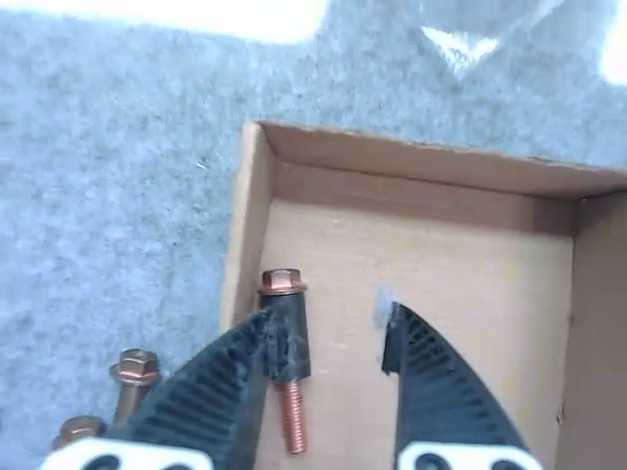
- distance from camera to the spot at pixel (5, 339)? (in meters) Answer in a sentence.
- The camera sees the spot at pixel (5, 339) at a depth of 0.189 m.
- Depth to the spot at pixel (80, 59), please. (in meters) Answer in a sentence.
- From where the picture was taken, the spot at pixel (80, 59) is about 0.195 m away.
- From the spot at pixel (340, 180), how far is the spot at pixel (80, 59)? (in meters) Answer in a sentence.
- The real-world distance between the spot at pixel (340, 180) and the spot at pixel (80, 59) is approximately 0.126 m.
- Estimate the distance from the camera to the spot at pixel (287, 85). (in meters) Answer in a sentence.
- Relative to the camera, the spot at pixel (287, 85) sits at a depth of 0.199 m.
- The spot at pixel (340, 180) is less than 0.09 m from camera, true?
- no
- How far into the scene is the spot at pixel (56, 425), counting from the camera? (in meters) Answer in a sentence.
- Looking through the camera, the spot at pixel (56, 425) is about 0.189 m away.
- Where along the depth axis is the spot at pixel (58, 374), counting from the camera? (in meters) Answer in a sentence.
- The distance between the lens and the spot at pixel (58, 374) is 0.190 m.
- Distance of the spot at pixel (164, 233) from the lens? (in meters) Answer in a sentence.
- In this image, the depth of the spot at pixel (164, 233) is roughly 0.194 m.
